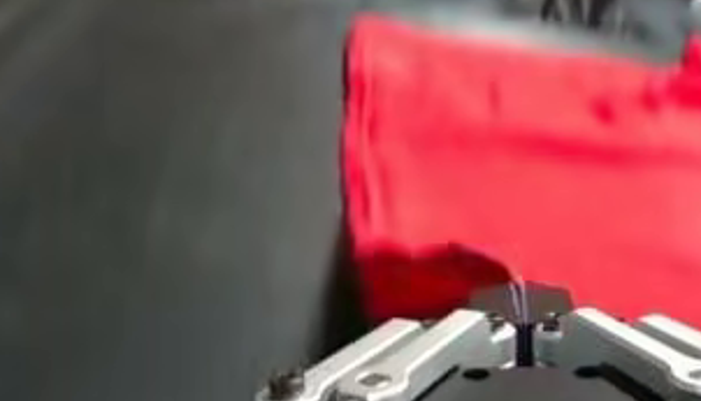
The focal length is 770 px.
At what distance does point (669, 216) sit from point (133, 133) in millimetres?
308

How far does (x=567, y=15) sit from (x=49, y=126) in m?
2.438

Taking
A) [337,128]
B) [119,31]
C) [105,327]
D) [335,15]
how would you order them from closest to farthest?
[105,327] → [337,128] → [119,31] → [335,15]

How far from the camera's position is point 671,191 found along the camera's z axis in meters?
0.453

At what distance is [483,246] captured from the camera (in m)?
0.389

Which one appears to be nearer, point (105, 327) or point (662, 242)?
point (105, 327)

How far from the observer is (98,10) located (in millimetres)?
567

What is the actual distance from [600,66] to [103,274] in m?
0.419

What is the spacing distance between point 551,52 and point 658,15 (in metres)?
2.905

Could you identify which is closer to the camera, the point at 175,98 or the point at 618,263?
the point at 618,263

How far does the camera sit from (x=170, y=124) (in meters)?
0.458

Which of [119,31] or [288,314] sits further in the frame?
[119,31]

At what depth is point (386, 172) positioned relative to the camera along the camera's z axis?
0.435m

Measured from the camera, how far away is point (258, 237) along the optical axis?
383mm

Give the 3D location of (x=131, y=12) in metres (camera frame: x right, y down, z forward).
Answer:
(-0.155, -0.136, 0.571)

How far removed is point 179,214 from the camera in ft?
1.282

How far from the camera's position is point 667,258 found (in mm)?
395

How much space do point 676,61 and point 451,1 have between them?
237.6 centimetres

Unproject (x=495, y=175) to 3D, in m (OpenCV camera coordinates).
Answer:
(0.087, -0.015, 0.450)

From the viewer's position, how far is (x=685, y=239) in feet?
1.340

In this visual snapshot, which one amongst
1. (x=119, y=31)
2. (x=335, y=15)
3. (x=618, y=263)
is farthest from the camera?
(x=335, y=15)

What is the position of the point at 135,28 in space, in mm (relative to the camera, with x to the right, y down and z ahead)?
(-146, -120, 551)

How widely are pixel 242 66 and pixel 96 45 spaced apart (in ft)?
0.304
